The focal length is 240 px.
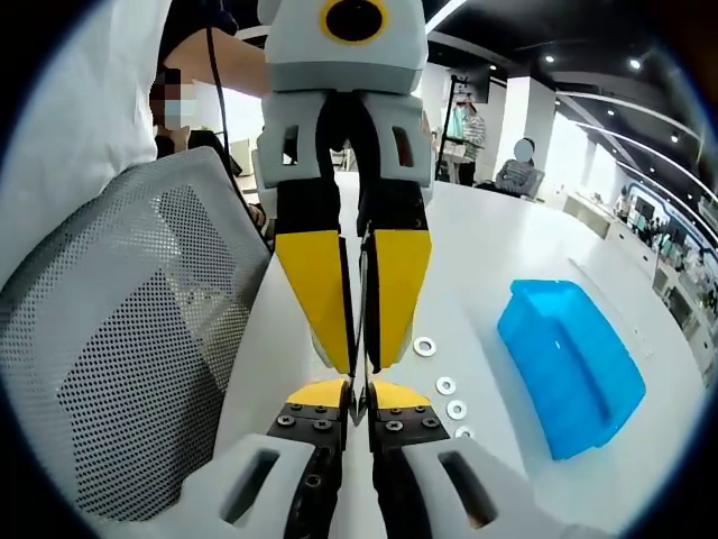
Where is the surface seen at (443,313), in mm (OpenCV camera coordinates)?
(81, 38, 219)

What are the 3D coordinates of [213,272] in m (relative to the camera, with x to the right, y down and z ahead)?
(-0.144, -0.002, 0.201)

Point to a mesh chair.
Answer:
(135, 337)

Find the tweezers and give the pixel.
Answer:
(357, 408)

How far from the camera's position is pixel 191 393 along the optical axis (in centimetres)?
13.0

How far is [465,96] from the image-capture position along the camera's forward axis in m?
1.349

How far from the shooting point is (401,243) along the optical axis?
7.8 cm

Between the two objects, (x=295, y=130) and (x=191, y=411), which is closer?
(x=295, y=130)

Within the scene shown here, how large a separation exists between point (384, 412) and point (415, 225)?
0.071 m

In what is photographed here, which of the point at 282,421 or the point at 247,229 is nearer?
the point at 282,421

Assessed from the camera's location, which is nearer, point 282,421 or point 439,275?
point 282,421

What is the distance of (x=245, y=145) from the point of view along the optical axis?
3036mm

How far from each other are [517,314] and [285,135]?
0.702 feet

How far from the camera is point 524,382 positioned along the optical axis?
0.499ft

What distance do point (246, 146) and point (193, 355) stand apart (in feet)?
13.039

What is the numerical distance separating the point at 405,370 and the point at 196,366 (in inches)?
6.54

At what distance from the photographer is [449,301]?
23.5 centimetres

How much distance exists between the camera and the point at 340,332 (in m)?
0.070

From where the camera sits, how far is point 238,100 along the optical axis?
2912 millimetres
